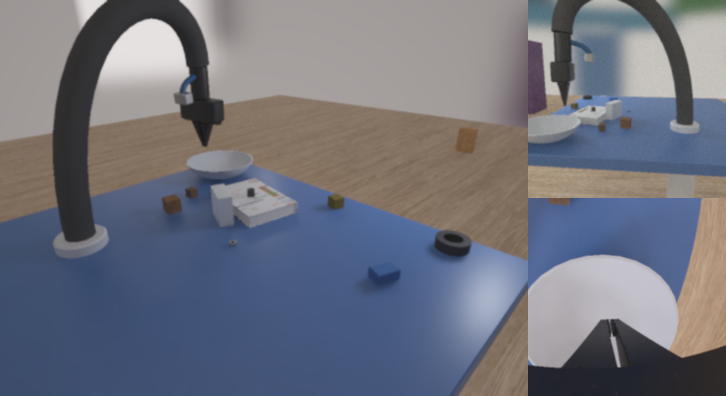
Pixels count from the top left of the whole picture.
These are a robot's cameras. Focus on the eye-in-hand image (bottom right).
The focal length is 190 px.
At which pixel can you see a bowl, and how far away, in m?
(590, 300), 0.218 m

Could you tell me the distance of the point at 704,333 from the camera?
125.6 cm

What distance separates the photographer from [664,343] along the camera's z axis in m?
0.23

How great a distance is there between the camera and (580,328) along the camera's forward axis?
0.756 ft

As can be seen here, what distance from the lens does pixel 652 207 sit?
0.20 meters

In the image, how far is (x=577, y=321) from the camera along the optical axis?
0.23m
